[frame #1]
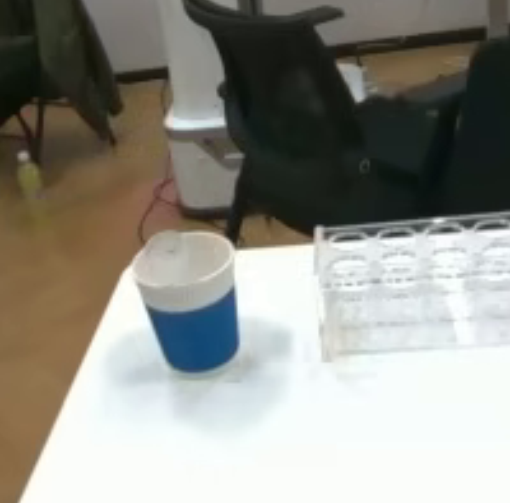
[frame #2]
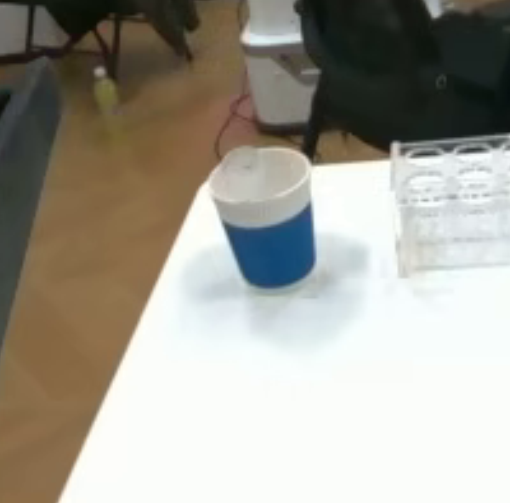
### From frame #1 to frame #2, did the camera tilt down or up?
Down.

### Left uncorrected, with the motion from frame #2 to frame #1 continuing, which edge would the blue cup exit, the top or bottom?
Bottom.

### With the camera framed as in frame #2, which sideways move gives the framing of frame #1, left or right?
Right.

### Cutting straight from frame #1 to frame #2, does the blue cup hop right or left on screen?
Right.

